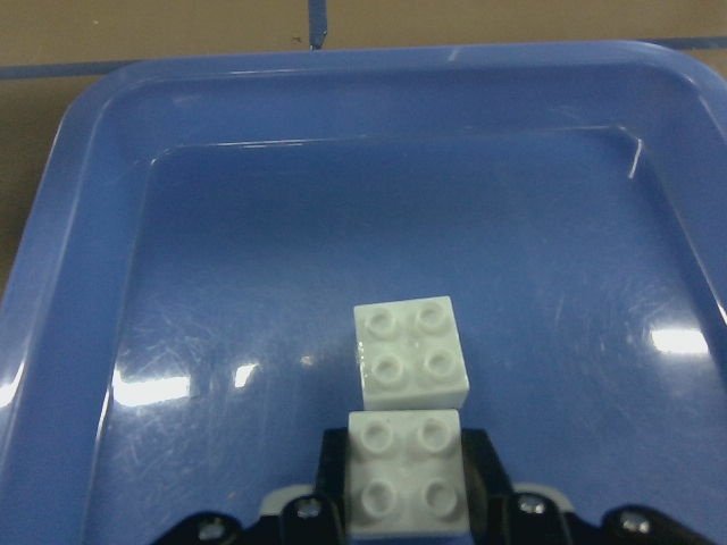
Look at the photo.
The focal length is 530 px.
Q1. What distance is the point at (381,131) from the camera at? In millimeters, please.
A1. 236 mm.

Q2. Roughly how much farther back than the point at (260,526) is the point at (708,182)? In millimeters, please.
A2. 98 mm.

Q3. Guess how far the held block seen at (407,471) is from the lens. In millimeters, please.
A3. 143 mm.

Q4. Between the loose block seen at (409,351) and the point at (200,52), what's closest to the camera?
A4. The loose block seen at (409,351).

